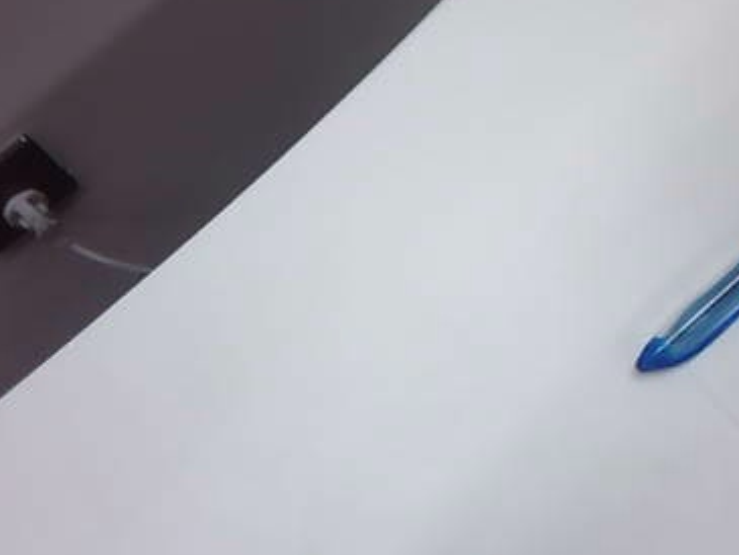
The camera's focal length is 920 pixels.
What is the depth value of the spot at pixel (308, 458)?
33.5 centimeters
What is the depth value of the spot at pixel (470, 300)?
34.4 centimeters
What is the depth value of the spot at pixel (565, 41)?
37.9 centimeters
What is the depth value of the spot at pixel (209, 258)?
37.5 centimeters
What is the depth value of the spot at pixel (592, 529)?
30.4 centimeters
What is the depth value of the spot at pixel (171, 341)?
36.4 centimeters
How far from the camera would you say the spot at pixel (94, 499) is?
34.6 centimeters
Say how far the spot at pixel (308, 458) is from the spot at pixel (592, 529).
10.2 centimeters
